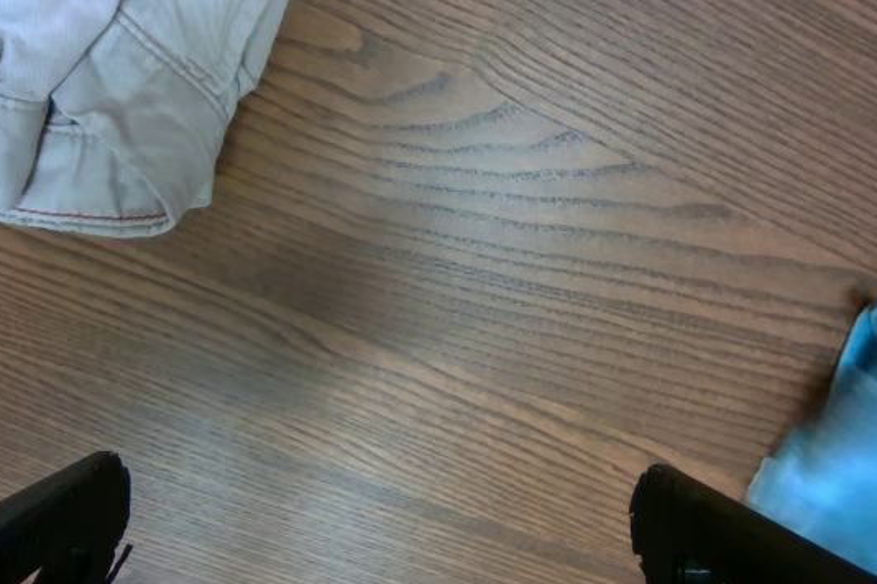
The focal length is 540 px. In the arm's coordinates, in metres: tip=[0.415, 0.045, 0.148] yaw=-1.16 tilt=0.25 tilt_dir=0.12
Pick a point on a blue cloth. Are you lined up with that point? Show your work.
Blue cloth: pixel (830, 488)
Where the gripper would land: (358, 296)
Offset right in the picture ≈ 0.241 m
Offset up in the picture ≈ -0.097 m
Picture right, in the arm's axes = (cos(yaw), sin(yaw)) = (cos(-1.16), sin(-1.16)) = (0.399, -0.917)
Picture up, in the arm's axes = (-sin(yaw), cos(yaw)) = (0.917, 0.399)
Move = offset right * picture right + offset up * picture up = 0.241 * (0.399, -0.917) + (-0.097) * (0.917, 0.399) = (0.007, -0.260) m
Target = tip + move = (0.415, 0.045) + (0.007, -0.260) = (0.422, -0.215) m
Distance to move = sqrt(0.007^2 + (-0.260)^2) = 0.260 m
Lined up (within 0.02 m)? 0.260 >= 0.02, so no
